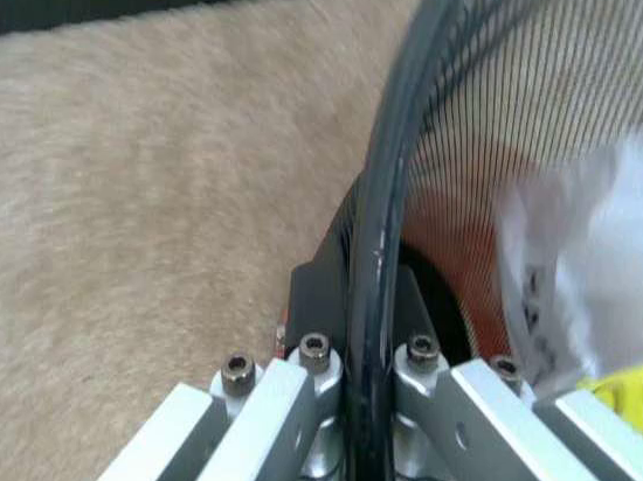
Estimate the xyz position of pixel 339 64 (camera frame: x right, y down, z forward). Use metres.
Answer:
(0.019, -0.137, 0.397)

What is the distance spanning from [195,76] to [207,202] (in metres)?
0.093

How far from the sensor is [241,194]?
0.357 m

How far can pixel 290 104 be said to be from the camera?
380 millimetres

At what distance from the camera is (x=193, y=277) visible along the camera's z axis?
1.105ft

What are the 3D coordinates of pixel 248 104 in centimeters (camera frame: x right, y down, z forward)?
(-7.1, -9.9, 37.0)

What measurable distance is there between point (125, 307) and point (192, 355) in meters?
0.065

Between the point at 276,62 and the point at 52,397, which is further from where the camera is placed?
the point at 276,62

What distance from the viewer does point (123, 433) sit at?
0.308 m

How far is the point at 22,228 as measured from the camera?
31.0 centimetres

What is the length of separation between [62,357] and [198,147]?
0.177 meters

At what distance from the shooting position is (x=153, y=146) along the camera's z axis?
1.127ft

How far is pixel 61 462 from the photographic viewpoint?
0.294m

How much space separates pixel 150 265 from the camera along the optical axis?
33.0 centimetres

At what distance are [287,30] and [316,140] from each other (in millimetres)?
90

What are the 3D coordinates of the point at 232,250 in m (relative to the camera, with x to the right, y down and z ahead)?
(-0.083, 0.007, 0.348)

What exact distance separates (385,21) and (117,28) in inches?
10.56

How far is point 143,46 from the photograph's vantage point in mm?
353

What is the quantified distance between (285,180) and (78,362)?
216 mm
